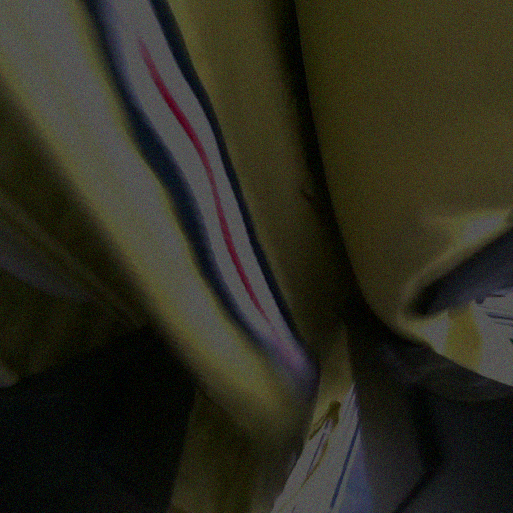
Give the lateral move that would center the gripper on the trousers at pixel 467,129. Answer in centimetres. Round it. 4 cm right
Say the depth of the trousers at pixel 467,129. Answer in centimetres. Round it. about 8 cm
